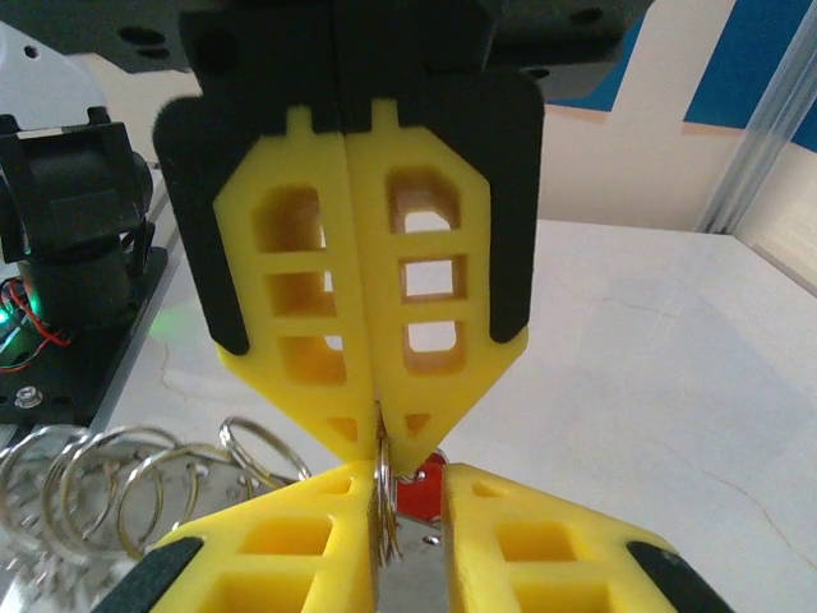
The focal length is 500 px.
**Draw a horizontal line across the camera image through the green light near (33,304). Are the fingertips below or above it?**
Below.

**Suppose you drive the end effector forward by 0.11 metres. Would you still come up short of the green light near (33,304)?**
Yes.

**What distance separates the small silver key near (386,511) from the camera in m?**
0.087 metres.

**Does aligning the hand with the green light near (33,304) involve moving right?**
No.

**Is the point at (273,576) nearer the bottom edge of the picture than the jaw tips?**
Yes.

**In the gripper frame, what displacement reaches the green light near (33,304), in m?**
Left 0.255 metres / down 0.077 metres / forward 0.228 metres.

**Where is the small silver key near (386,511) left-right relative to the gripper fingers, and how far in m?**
Left 0.005 metres.

